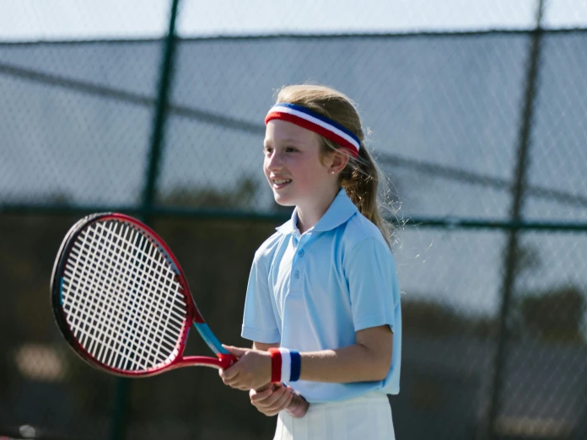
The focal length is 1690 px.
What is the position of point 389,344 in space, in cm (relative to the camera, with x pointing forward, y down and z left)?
(424, 31, -24)

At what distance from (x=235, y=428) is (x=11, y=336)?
1.81 m

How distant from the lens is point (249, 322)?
497cm

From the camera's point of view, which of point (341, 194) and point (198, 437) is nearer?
point (341, 194)

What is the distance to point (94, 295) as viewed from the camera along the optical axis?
501cm

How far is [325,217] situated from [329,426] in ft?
1.86

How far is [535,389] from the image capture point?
7.91 m

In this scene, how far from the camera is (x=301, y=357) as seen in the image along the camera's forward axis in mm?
4074

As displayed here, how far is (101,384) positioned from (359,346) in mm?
5434

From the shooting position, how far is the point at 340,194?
469 cm

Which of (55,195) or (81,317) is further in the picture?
(55,195)

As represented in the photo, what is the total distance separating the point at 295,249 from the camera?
4.61m

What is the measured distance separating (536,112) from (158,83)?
94.1 inches

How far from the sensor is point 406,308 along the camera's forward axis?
27.3ft

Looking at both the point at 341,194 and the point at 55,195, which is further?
the point at 55,195

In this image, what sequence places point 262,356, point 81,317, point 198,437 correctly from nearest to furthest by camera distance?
point 262,356, point 81,317, point 198,437

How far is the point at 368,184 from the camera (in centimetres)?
498

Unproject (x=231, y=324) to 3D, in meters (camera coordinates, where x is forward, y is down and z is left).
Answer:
(8.95, 0.55, 0.33)

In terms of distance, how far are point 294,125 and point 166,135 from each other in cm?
483

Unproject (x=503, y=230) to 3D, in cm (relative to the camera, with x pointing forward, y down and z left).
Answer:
(797, 5, -99)

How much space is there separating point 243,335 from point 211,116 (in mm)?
4361

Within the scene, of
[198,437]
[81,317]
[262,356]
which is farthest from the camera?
[198,437]

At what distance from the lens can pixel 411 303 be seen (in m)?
8.30
